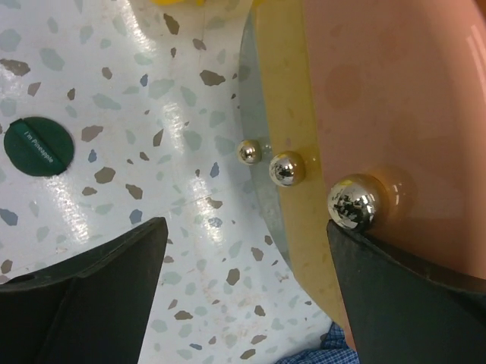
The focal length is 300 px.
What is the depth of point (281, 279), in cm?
36.7
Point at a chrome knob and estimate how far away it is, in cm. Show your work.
Position in the image: (287, 168)
Opposite edges: (269, 169), (304, 169)
Size in pixels = 304 - 269 = 35 px
True size ≈ 2.2 cm
Distance from the camera = focal length * true size / size in pixels = 300 * 2.2 / 35 = 18.9 cm
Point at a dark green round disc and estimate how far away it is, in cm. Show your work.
Position in the image: (38, 144)
Opposite edges: (39, 117), (39, 176)
Size in pixels = 176 - 117 = 59 px
True size ≈ 5.1 cm
Distance from the camera = focal length * true size / size in pixels = 300 * 5.1 / 59 = 25.9 cm
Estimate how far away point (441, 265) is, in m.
0.092
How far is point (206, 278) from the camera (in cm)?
33.6
